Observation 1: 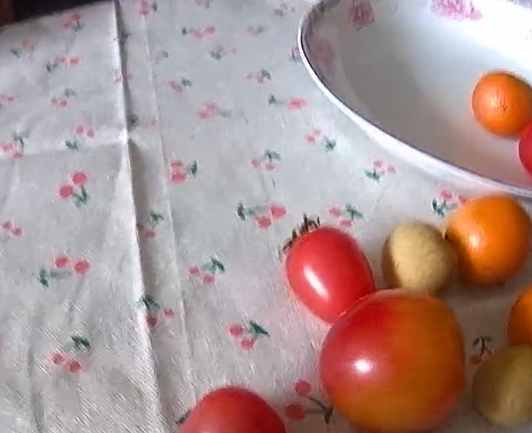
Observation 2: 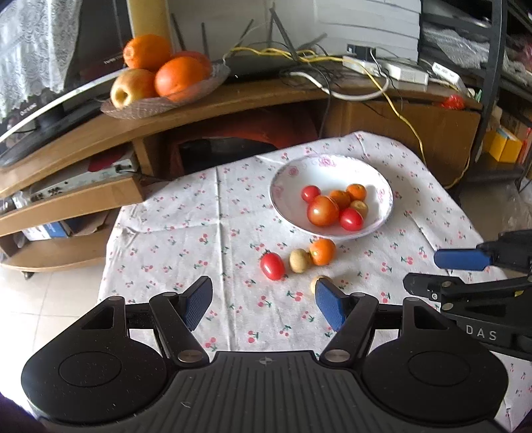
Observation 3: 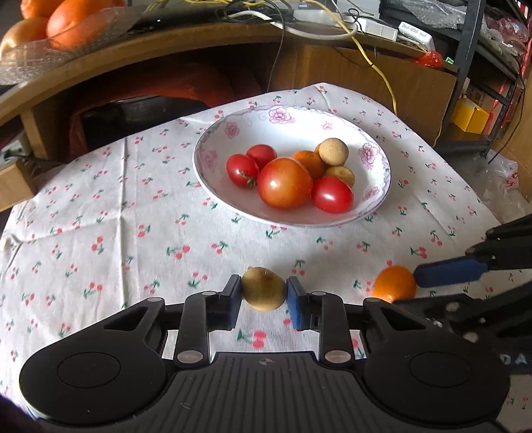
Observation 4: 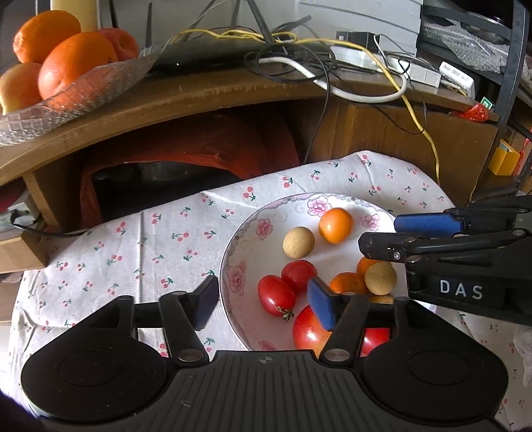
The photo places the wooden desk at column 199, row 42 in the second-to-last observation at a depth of 23 centimeters.
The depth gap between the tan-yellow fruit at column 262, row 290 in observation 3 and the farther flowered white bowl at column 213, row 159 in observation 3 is 9 centimeters.
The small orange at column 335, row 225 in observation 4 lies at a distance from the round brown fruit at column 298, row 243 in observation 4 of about 4 centimeters.
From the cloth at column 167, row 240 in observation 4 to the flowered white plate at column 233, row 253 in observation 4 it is 9 centimeters.
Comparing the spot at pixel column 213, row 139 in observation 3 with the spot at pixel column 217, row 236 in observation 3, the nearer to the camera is the spot at pixel column 217, row 236 in observation 3.
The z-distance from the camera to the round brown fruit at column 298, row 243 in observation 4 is 21 centimeters.
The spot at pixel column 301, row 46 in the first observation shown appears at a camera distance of 25 centimeters.
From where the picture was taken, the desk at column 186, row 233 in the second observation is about 34 centimeters away.
